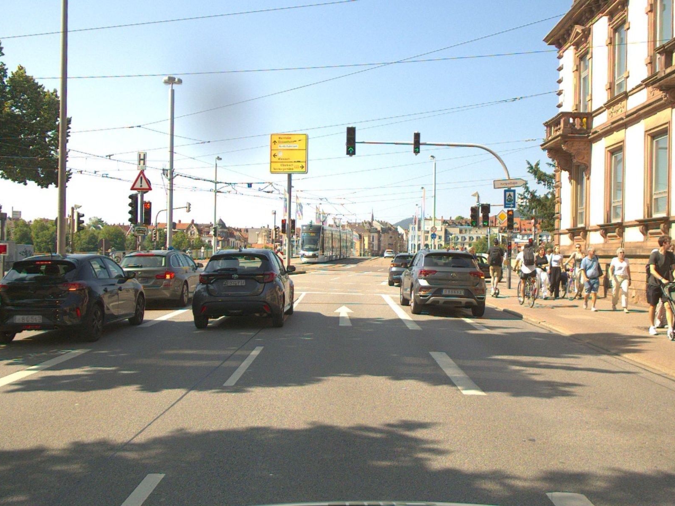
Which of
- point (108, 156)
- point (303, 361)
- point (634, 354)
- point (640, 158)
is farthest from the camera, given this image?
point (108, 156)

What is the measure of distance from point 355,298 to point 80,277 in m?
10.9

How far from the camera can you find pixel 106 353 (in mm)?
10253

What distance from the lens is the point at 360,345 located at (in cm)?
1084

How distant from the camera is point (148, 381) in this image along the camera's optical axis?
8.07 meters

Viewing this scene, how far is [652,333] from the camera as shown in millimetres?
12912

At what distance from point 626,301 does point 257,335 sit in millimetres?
10602

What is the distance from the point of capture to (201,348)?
10578 mm

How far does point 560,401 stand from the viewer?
710cm

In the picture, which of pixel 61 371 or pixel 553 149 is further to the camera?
pixel 553 149

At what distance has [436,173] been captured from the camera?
230ft

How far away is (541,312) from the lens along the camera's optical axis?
1722cm

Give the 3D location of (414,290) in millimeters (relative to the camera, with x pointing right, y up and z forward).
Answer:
(1917, -878, 16816)

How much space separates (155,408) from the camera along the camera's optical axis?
663cm

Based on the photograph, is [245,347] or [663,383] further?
[245,347]

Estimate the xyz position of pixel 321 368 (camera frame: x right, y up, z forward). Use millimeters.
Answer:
(-207, -1403, 8664)

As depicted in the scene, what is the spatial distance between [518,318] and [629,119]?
8.84 m

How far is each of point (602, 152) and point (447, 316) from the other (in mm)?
11067

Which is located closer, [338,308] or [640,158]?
[338,308]

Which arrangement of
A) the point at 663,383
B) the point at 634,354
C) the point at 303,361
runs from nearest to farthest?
the point at 663,383, the point at 303,361, the point at 634,354

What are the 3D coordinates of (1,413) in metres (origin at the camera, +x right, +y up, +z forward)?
(-3.17, -1.45, 6.49)

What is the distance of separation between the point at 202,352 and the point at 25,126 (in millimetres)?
34714

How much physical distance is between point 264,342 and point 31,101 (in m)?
35.3
